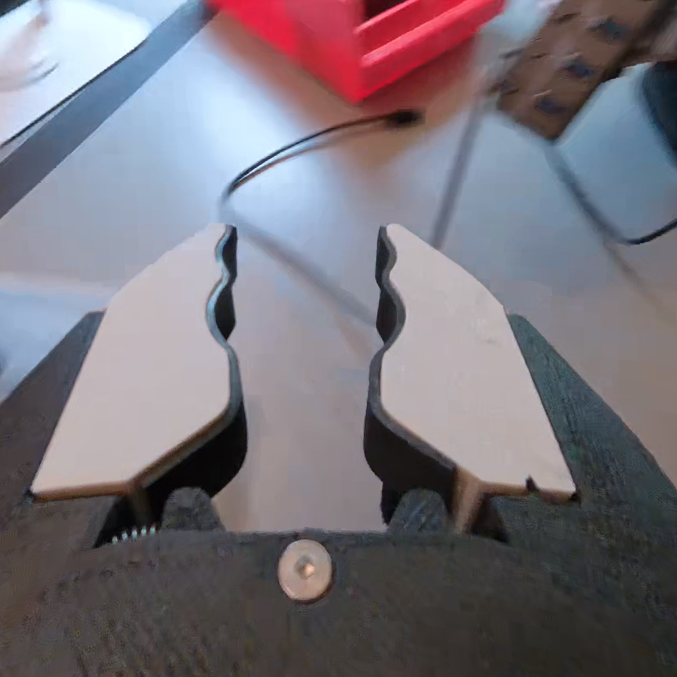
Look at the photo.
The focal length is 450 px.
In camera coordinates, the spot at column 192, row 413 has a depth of 73 millimetres.
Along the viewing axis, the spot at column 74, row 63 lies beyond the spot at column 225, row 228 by 286 millimetres.
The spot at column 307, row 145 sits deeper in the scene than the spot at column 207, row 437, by 306 millimetres.
